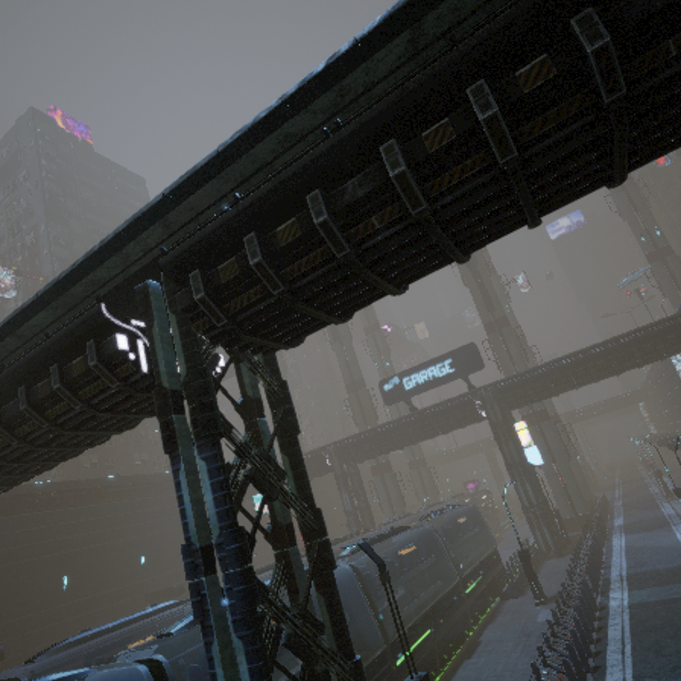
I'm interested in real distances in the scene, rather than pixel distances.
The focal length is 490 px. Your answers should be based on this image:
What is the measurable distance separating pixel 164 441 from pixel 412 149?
21.9ft

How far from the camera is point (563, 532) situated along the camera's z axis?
117 ft

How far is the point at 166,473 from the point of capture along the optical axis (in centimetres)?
4200

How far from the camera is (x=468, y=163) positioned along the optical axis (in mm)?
6991

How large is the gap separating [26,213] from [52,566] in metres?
43.1

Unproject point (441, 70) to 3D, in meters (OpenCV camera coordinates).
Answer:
(1.35, -3.63, 6.87)

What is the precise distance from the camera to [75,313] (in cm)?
1061

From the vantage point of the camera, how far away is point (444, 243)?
818 cm

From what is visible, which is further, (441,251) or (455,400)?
(455,400)

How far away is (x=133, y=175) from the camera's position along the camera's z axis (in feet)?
240

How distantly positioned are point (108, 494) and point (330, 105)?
1446 inches

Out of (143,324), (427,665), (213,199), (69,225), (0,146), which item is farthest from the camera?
(0,146)

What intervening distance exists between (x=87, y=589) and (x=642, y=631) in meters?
31.9

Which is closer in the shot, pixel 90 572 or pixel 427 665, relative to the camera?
pixel 427 665

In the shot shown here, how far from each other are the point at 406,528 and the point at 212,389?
1626cm

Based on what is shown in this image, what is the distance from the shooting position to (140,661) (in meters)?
9.31

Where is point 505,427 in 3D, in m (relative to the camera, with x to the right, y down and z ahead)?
(11.60, 6.26, 34.70)

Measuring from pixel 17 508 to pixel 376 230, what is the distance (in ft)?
110

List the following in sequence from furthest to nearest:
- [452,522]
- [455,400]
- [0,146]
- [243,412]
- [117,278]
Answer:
[0,146]
[455,400]
[452,522]
[243,412]
[117,278]

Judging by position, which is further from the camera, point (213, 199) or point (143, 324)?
point (143, 324)

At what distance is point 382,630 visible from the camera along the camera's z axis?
15.4 meters

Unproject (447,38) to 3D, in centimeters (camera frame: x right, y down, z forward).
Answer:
(147, -418, 710)

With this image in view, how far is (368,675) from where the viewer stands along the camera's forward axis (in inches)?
538
